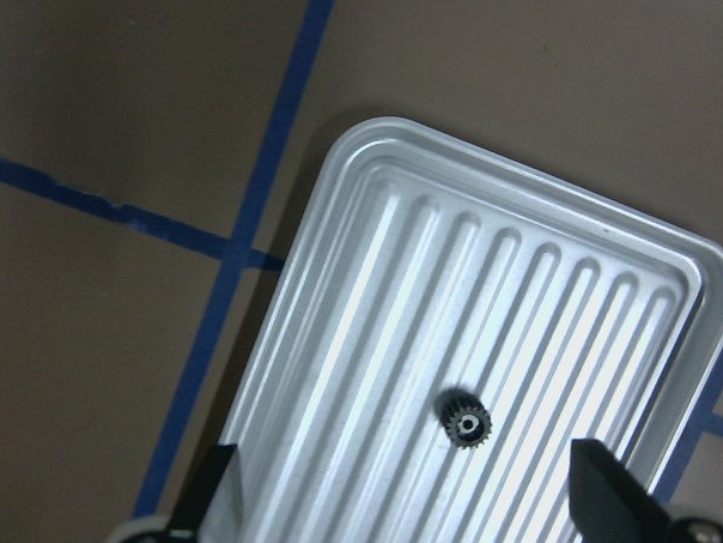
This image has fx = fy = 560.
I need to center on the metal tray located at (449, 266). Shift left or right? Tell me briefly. Confirmed: right.
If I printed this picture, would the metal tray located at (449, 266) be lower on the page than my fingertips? No.
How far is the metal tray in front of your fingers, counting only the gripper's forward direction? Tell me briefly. 10 centimetres or so.
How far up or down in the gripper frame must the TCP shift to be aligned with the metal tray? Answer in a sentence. Offset is 4 centimetres up.
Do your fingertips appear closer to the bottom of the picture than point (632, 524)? No.
